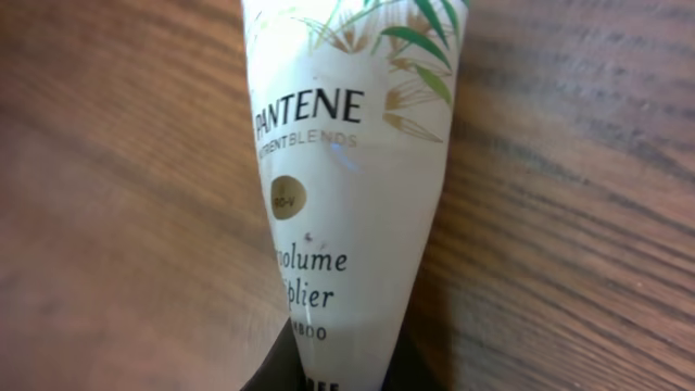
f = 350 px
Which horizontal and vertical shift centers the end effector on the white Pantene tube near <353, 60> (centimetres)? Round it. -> 0 right, then 7 up
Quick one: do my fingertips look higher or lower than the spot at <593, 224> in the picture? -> lower
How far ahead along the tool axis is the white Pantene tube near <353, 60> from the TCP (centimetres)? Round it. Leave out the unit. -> 1
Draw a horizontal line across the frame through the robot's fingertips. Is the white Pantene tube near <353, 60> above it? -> yes
